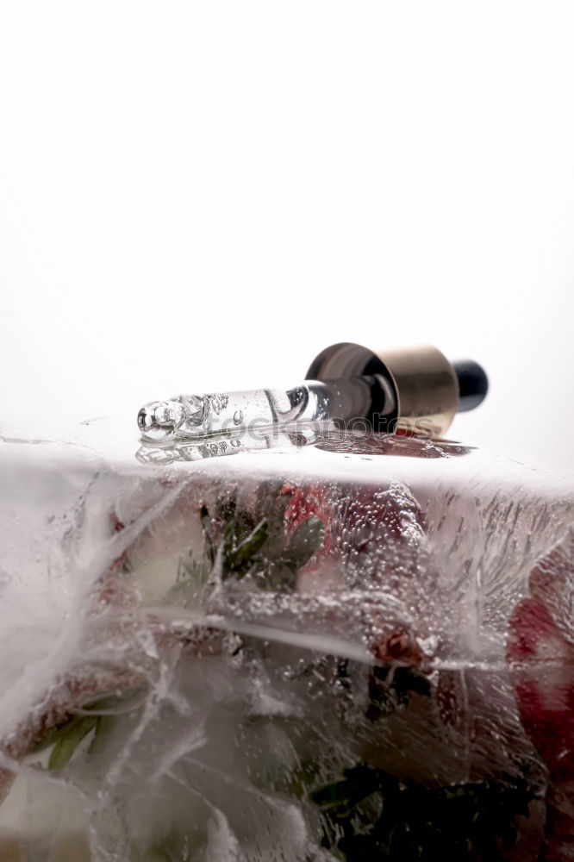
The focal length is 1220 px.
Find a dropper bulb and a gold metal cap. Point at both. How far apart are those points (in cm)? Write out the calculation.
Dropper bulb: at (471, 384), depth ≈ 29.8 cm
Gold metal cap: at (405, 378), depth ≈ 28.1 cm
Difference across the image ≈ 1.8 cm
Depth difference = 29.8 − 28.1 = 1.7 cm
Total distance = √(difference across the image² + depth difference²) = √(1.8² + 1.7²) = 2.5 cm
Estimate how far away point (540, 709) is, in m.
0.201
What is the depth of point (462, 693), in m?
0.200
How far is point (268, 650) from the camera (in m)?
0.202
